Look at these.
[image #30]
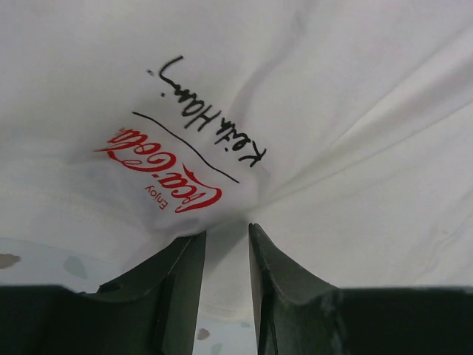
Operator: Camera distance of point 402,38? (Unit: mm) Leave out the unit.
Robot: 132
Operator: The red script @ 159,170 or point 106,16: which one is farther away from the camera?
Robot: red script @ 159,170
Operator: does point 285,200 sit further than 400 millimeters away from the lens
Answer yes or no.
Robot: no
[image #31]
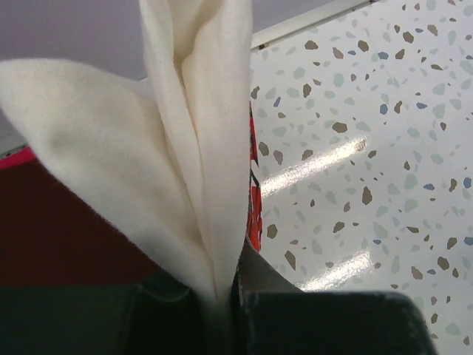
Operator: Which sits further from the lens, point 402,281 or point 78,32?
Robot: point 402,281
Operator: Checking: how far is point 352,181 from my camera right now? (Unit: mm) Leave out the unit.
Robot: 399
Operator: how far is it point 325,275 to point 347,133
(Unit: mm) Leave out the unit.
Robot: 199
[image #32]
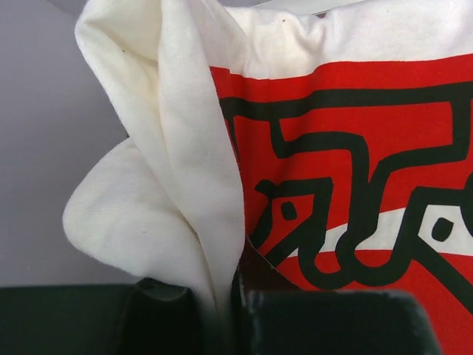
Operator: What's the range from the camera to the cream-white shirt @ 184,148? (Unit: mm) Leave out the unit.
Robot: 95
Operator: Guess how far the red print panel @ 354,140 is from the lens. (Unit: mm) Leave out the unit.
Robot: 138
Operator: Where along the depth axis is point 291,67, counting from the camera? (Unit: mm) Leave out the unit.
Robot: 151
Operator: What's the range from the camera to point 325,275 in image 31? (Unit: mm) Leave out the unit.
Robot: 384
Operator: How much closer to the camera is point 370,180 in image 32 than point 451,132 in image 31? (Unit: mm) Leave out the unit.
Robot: 276
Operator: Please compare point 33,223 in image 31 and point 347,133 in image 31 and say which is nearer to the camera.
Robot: point 33,223 in image 31
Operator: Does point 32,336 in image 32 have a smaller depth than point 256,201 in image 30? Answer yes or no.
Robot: yes
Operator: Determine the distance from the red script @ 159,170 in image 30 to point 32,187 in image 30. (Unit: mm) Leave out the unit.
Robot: 55
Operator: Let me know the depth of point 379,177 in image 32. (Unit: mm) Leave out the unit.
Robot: 135
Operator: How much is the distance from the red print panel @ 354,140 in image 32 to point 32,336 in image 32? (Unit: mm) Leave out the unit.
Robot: 137
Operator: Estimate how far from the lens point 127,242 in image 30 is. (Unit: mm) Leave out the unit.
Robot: 147
